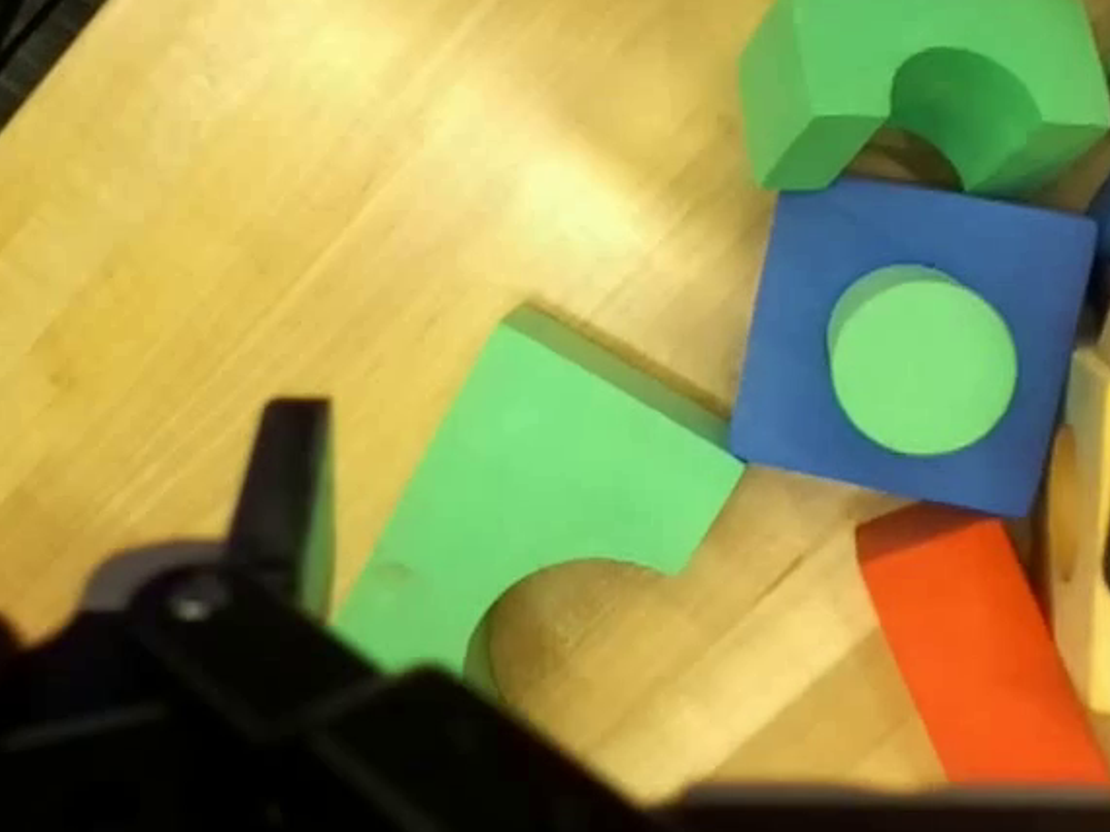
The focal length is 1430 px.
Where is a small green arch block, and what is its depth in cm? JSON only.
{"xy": [914, 16], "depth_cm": 33.3}
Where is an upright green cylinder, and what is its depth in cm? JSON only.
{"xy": [924, 358], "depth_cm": 30.8}
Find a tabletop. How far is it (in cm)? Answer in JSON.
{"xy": [389, 166], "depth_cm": 41.7}
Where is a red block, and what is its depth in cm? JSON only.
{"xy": [982, 658], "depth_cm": 36.1}
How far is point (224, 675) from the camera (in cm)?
10.4
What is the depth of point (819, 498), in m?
0.40
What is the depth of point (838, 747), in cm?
40.9
